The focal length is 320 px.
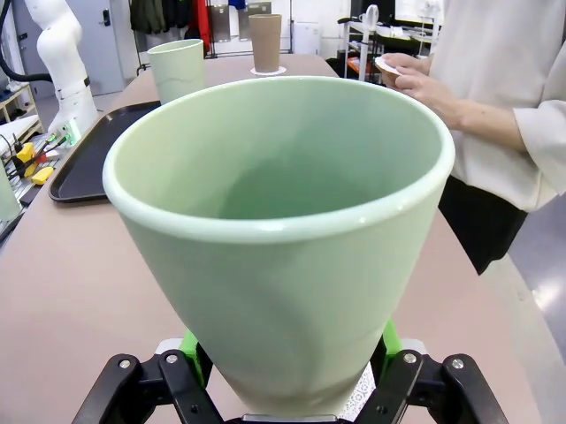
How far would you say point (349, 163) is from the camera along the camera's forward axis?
0.111 metres

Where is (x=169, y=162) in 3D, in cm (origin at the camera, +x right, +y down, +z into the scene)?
(-3.6, -1.8, 9.5)

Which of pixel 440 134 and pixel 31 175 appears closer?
pixel 440 134

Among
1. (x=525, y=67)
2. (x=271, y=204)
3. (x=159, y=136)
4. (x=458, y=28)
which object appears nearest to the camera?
(x=159, y=136)

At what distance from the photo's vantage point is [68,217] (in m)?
0.369

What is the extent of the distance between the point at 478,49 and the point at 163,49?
517 mm

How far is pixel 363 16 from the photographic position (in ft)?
9.289

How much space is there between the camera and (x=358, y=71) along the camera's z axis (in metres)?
3.079

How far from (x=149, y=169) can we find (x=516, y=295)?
5.716 feet

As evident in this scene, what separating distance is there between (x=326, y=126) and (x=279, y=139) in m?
0.018

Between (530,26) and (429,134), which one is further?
(530,26)

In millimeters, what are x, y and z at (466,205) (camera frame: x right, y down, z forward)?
(343, -25, 538)

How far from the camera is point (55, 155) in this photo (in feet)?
2.545

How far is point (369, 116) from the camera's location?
0.098 m

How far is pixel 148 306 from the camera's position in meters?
0.271

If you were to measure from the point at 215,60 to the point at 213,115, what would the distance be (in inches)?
39.32

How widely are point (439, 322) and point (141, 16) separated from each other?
4273mm

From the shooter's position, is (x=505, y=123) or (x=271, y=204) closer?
(x=271, y=204)

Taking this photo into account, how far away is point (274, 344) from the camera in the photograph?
7.0cm

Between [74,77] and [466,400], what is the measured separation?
3.380ft

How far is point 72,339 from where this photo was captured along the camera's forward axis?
9.37 inches

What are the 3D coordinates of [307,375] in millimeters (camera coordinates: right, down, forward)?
(6, 45, 85)

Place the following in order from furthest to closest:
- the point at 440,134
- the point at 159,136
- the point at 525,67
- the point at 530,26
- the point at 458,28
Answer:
the point at 458,28
the point at 525,67
the point at 530,26
the point at 159,136
the point at 440,134
